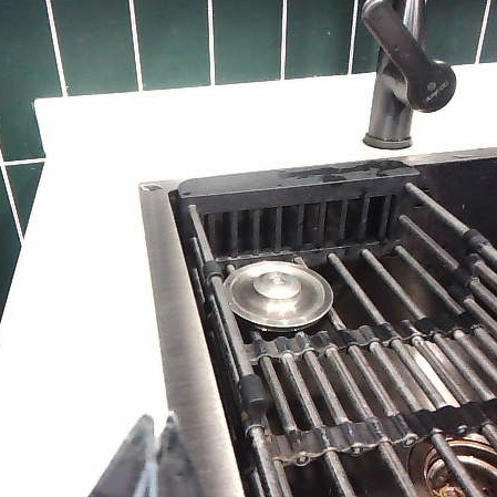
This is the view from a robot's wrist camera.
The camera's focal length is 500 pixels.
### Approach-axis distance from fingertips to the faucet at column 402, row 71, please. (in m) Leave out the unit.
0.372

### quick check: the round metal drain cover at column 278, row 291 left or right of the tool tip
right

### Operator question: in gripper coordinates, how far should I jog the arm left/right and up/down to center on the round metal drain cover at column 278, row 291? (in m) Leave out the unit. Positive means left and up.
(-0.062, -0.148)

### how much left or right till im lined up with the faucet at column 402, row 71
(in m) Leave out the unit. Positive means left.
-0.169

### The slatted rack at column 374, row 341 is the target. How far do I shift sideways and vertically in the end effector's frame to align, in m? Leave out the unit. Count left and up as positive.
(-0.127, -0.163)

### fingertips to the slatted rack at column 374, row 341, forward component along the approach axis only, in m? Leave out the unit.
0.214

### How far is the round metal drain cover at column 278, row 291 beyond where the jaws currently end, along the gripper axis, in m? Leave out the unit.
0.253

